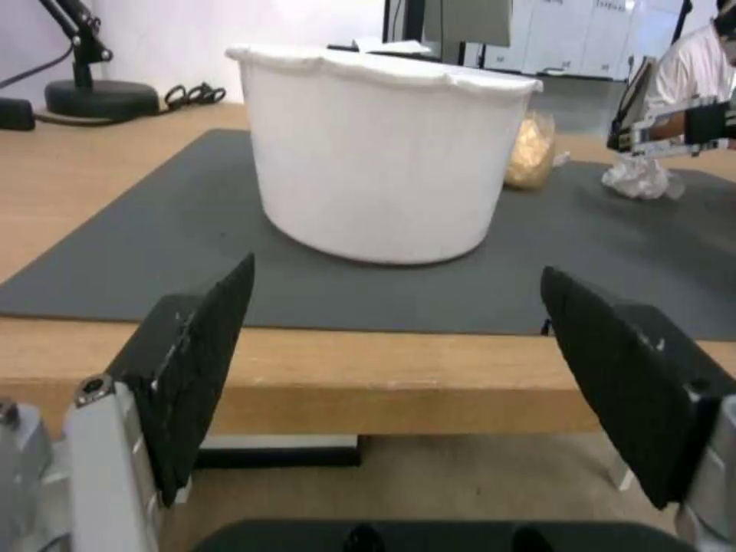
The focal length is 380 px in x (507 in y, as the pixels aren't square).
Input: Point (481,255) is how far from the camera?
A) 302 mm
B) 602 mm
Output: A
Input: what's the real distance point (574,292) to point (496,406)
A) 102 mm
B) 56 mm
C) 185 mm
Output: A
Input: Which is more close to camera, point (398,508) or point (684,54)?
A) point (398,508)
B) point (684,54)
Output: A
Input: What's the distance to point (641,193) from the camera position?
A) 445 mm
B) 219 mm
C) 1833 mm
D) 903 mm
Output: A
Input: How far away does point (574,292) sit from the point where this was shot?
A) 52 mm
B) 107 mm
Output: B
Input: farther from camera: point (597,126) than point (496,406)?
A) Yes
B) No
Output: A
